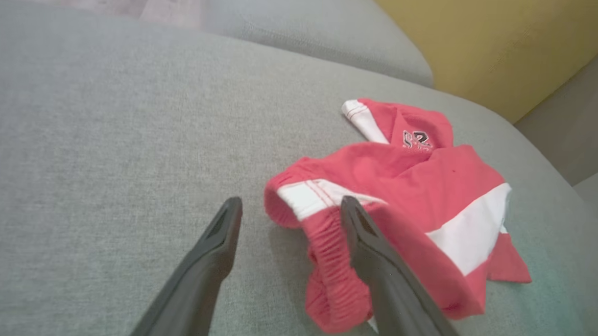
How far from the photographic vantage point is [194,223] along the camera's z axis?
14.9cm

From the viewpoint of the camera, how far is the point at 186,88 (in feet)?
0.73

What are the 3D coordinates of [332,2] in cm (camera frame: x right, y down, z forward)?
(8.3, -41.6, 64.8)

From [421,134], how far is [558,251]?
21.6 centimetres

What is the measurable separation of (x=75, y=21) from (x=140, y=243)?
0.26m

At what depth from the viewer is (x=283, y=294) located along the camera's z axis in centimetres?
14.4

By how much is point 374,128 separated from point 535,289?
222mm

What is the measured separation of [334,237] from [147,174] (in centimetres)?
12.7

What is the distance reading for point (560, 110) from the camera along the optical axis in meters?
0.70

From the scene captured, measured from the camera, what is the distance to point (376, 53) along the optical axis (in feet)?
1.94

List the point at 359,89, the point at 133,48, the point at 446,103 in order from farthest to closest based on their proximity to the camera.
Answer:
the point at 446,103
the point at 359,89
the point at 133,48

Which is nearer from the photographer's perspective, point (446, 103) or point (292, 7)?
point (446, 103)

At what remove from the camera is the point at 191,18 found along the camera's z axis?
112.2cm

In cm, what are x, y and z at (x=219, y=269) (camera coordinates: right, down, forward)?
(-2.5, 3.2, 7.6)

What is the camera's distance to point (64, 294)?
0.11 metres

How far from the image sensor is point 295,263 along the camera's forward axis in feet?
0.52

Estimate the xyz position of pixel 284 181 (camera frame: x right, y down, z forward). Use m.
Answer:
(-0.007, 0.007, 0.124)

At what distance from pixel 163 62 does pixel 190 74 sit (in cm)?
2.9

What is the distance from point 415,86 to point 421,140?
21.5cm

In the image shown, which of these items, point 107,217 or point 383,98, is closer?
point 107,217

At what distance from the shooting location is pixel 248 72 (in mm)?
273

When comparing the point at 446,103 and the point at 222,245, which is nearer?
the point at 222,245

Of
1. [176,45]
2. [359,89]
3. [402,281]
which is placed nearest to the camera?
[402,281]
